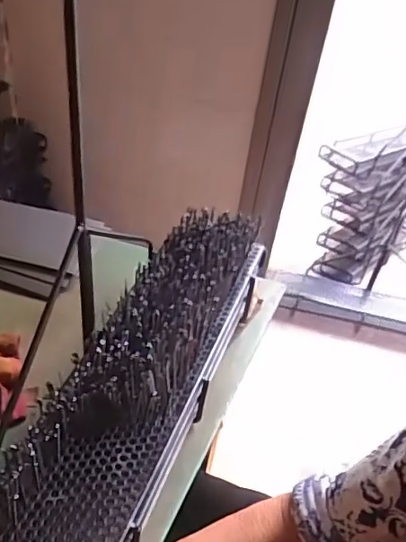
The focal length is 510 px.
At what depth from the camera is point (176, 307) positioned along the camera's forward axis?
2.049ft

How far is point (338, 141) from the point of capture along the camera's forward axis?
2043 millimetres

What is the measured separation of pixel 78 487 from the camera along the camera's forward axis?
1.452 ft

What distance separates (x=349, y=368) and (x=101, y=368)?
4.978 feet

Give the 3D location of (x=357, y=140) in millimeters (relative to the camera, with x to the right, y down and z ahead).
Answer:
(517, -408, 2110)

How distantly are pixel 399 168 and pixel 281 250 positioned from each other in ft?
1.463

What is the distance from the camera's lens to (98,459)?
0.478 m

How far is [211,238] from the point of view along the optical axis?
76.0 centimetres

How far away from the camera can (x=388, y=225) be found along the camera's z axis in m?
2.225

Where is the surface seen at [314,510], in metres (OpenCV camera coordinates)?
(0.078, 0.164, 0.340)

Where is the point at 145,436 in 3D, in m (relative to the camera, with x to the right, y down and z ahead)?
(-0.059, 0.172, 0.511)

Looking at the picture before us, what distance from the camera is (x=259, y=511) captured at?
36.9 centimetres

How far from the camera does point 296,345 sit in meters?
1.864

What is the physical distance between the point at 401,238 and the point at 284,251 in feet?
1.838

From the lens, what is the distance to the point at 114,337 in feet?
1.888
